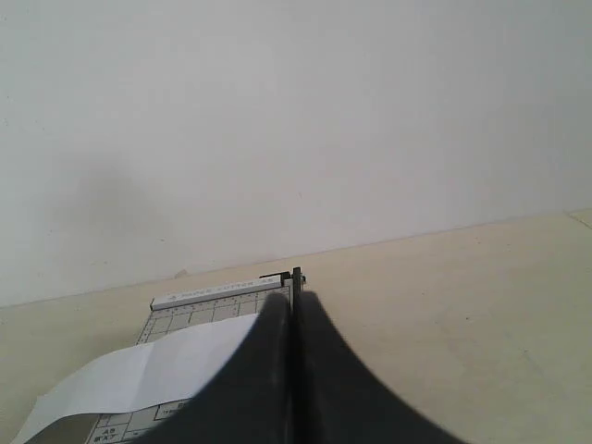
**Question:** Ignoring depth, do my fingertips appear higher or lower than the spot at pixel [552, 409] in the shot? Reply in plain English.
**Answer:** The fingertips are higher in the shot.

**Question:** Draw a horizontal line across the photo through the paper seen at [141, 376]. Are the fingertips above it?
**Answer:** Yep.

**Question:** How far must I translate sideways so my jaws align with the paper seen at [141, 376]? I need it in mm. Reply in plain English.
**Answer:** It's 144 mm to the left.

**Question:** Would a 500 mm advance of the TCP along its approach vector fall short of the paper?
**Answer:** nope

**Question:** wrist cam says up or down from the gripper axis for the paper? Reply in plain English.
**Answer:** Move down in the image.

